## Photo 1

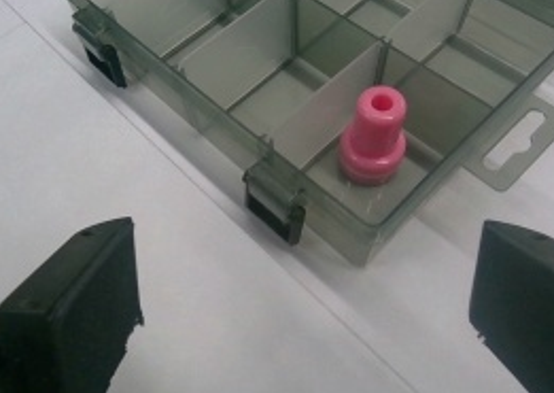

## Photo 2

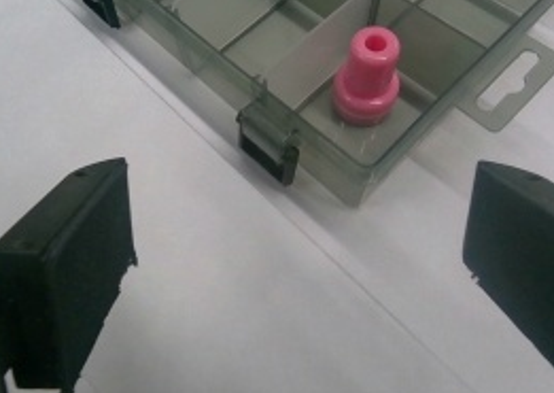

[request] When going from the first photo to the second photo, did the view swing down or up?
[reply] down
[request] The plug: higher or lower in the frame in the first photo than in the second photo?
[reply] lower
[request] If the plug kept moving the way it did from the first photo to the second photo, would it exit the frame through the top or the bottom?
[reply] the top
